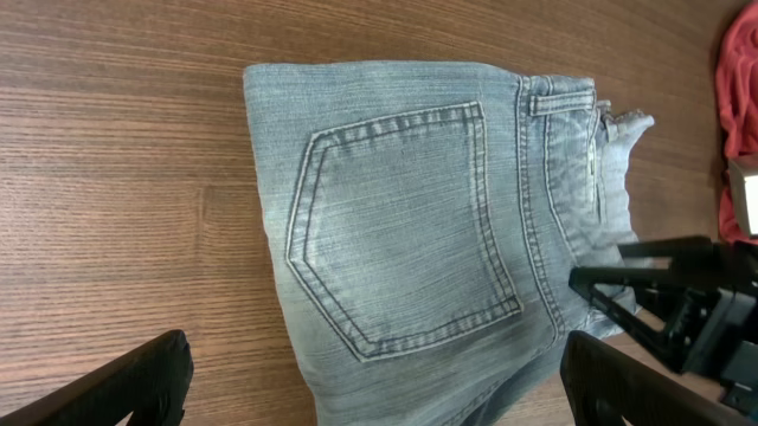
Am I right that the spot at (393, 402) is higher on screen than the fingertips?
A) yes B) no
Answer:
B
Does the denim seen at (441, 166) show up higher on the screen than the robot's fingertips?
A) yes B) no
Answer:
A
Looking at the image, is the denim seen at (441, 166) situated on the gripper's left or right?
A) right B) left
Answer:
A
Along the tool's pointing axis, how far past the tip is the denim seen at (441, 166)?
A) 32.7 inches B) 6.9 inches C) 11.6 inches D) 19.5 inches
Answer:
B
